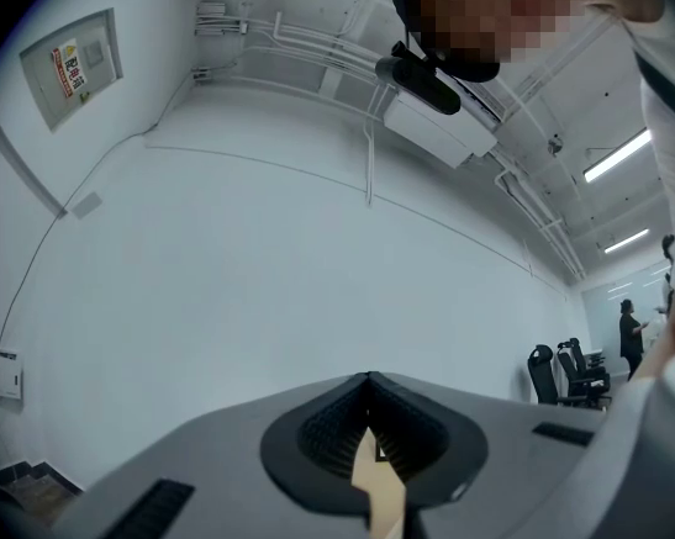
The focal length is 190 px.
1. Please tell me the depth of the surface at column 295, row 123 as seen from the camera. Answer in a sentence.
The surface at column 295, row 123 appears at a camera distance of 52 inches.
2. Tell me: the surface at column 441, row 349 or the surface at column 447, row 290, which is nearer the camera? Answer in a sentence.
Of the surface at column 441, row 349 and the surface at column 447, row 290, the one in front from the camera's view is the surface at column 441, row 349.
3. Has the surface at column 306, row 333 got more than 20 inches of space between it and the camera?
Yes.
